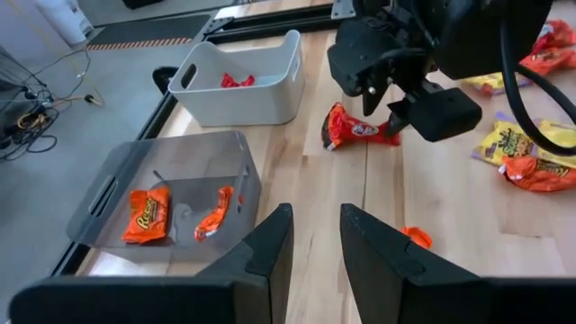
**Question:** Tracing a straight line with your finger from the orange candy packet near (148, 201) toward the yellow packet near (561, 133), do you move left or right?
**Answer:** right

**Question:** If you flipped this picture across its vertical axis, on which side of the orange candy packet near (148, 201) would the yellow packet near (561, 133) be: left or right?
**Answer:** left

